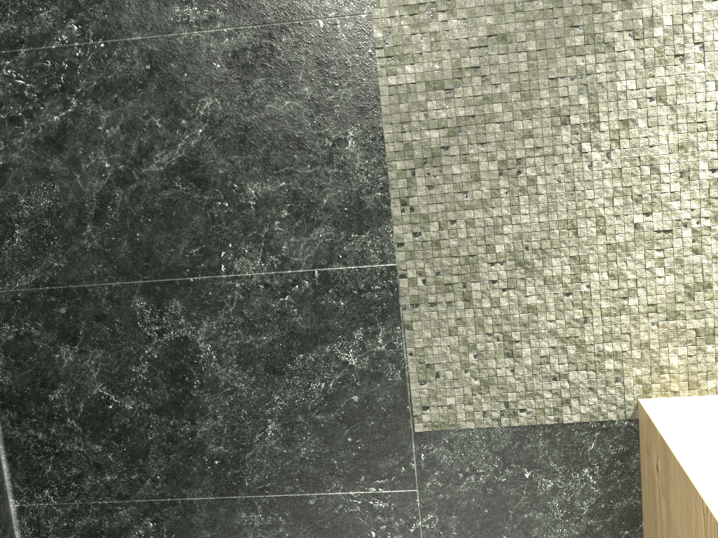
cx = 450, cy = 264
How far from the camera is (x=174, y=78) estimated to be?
1.38 metres

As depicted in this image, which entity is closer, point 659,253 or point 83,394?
point 659,253

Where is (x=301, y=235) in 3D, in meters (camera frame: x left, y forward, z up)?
(0.34, 1.41, 0.07)

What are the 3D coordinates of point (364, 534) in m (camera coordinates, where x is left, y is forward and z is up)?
(0.21, 1.50, -0.66)

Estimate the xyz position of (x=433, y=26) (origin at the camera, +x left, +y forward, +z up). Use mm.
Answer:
(37, 1321, 514)

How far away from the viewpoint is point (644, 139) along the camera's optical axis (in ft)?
4.33

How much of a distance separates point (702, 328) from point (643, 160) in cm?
40

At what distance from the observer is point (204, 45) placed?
136 centimetres

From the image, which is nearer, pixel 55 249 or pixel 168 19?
pixel 168 19

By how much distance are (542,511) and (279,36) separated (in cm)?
125

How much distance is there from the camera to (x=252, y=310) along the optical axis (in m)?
1.44

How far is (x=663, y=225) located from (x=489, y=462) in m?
0.68

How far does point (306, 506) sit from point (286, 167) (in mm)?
819

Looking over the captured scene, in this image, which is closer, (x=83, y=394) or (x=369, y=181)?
(x=369, y=181)

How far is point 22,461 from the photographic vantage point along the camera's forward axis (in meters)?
1.54

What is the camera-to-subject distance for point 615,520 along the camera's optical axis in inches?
56.9

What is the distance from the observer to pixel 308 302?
56.2 inches

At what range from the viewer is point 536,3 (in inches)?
51.2

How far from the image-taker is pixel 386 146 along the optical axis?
1363mm

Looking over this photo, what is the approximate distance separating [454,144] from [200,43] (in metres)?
0.61

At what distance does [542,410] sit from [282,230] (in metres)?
0.73
